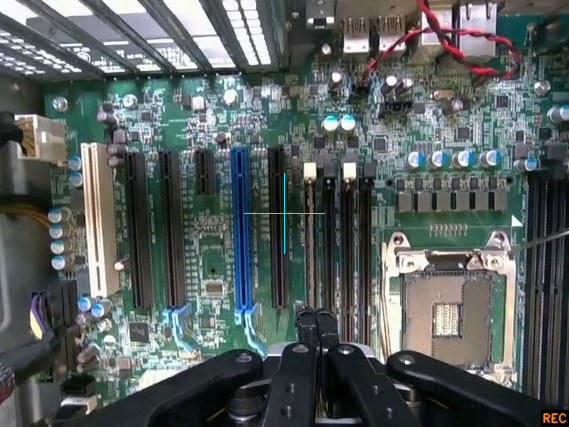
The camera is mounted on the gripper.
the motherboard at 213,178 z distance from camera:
7.8 in
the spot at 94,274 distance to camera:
7.7 in
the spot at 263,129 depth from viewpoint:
7.8 in
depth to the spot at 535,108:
7.5 in
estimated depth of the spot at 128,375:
8.4 in
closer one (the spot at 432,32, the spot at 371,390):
the spot at 371,390
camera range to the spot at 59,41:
6.0 in
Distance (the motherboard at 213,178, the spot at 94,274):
3.4 in
